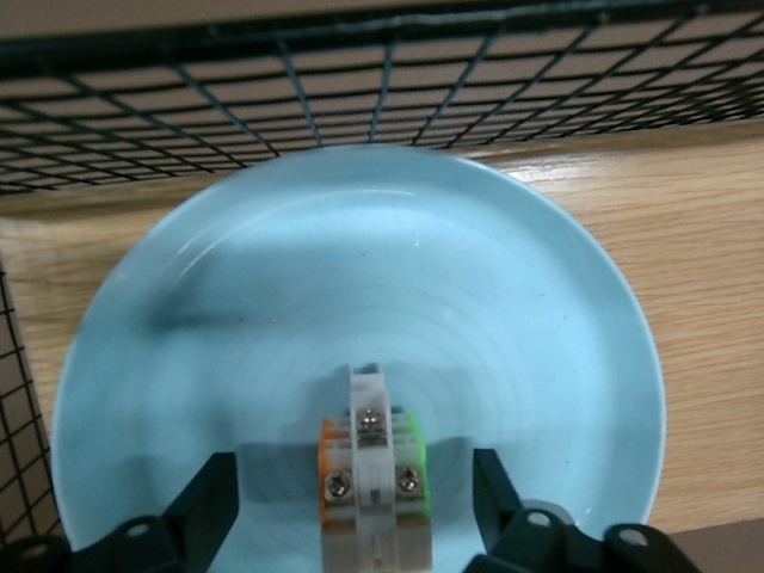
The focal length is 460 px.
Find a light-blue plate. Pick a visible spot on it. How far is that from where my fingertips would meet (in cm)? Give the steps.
Where the fingertips would meet: at (356, 466), depth ~ 16.4 cm
Light-blue plate: at (414, 262), depth ~ 14.9 cm
Forward = object depth - fingertip depth = 14.9 - 16.4 = -1.5 cm
Right of the fingertips ~ 2.0 cm
Down from the fingertips ~ -7.2 cm
Straight-line distance = sqrt(forward**2 + right**2 + down**2) = sqrt((-1.5)**2 + 2.0**2 + (-7.2)**2) = 7.6 cm
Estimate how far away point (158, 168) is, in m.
0.125
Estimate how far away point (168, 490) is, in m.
0.150
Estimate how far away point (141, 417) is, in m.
0.144
